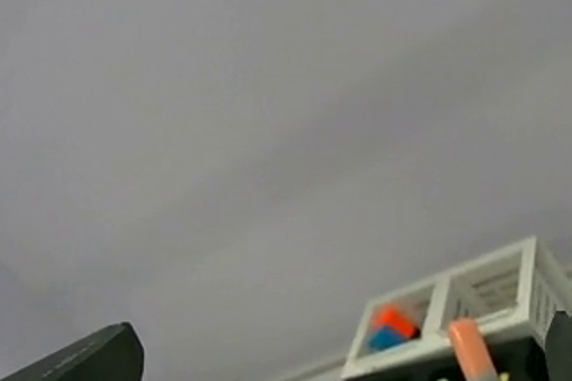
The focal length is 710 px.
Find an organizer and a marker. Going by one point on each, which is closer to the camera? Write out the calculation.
Organizer: pixel (533, 279), depth ≈ 56.6 cm
Marker: pixel (464, 336), depth ≈ 50.8 cm
Compare the depths: 50.8 < 56.6
Answer: marker
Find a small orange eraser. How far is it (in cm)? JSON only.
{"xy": [389, 315], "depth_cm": 66.0}
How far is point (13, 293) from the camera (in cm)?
98.4
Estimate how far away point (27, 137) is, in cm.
87.8
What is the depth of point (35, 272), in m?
1.029
